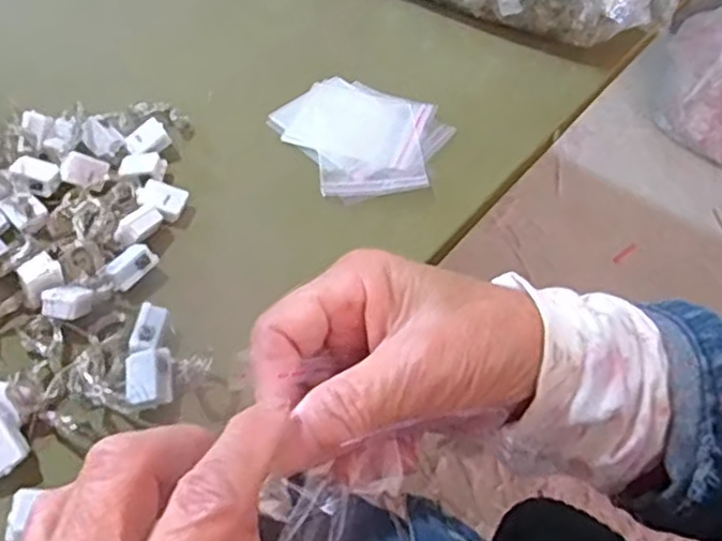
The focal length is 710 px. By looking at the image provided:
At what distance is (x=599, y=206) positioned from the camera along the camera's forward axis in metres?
1.109

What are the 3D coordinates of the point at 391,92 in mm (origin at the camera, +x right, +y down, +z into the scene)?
(23, -133, 512)

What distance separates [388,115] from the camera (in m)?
0.490

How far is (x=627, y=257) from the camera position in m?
1.074

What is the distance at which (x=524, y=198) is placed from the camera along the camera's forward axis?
1.114 m

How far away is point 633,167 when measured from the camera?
1.142 meters

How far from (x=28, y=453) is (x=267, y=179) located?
0.201 m

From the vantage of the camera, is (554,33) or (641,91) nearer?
(554,33)

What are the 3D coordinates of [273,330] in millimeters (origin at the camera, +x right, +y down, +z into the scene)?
(-28, 18, 234)

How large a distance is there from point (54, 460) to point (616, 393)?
0.249 m

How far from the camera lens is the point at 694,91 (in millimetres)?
1125

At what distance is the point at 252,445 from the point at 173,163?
11.80 inches

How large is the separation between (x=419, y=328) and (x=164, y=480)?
8.5 centimetres

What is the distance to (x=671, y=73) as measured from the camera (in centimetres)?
116.5

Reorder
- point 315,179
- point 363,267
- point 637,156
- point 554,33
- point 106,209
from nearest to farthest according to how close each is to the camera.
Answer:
point 363,267 < point 106,209 < point 315,179 < point 554,33 < point 637,156

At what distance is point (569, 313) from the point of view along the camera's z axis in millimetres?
254

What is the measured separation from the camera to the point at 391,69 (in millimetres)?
526

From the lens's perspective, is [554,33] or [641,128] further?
[641,128]

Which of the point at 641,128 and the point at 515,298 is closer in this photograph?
the point at 515,298

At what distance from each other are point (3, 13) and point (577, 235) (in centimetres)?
82.1

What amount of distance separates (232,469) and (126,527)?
0.094 feet

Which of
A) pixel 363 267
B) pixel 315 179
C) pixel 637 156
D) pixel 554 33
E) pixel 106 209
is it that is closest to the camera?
pixel 363 267

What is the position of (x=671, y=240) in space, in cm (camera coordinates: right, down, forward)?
(46.6, -5.0, 107.3)
